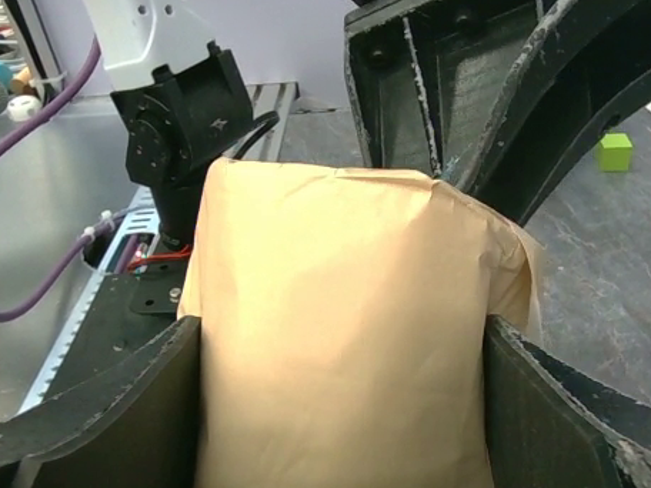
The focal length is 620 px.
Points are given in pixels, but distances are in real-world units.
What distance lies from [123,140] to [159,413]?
24.66 inches

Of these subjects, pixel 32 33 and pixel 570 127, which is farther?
pixel 32 33

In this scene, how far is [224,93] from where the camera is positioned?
43.6cm

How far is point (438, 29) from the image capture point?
0.606 feet

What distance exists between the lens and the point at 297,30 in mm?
728

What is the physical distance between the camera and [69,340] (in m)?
0.436

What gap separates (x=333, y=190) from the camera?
130mm

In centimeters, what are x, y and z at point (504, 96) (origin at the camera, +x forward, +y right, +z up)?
(16.2, 4.8, 3.9)

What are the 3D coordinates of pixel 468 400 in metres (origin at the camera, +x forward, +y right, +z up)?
(0.127, 0.030, -0.033)

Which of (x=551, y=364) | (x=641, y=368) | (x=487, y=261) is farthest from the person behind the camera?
(x=641, y=368)

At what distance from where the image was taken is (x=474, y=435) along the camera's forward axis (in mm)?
128

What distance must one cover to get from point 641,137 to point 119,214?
494 mm

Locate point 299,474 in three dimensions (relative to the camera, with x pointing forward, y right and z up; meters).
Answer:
(0.119, -0.005, -0.045)

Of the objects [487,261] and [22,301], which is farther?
[22,301]

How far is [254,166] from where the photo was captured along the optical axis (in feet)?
0.456

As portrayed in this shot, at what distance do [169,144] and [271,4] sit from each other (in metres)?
0.362

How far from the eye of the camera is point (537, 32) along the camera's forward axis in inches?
6.13

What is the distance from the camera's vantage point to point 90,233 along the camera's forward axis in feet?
1.737

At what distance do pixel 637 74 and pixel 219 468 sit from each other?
16.4cm

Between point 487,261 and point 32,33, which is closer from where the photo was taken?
point 487,261

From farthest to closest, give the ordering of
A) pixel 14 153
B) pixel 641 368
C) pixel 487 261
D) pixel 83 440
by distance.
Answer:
pixel 14 153 > pixel 641 368 > pixel 487 261 > pixel 83 440

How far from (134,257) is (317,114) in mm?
281

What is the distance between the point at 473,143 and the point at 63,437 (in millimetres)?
133
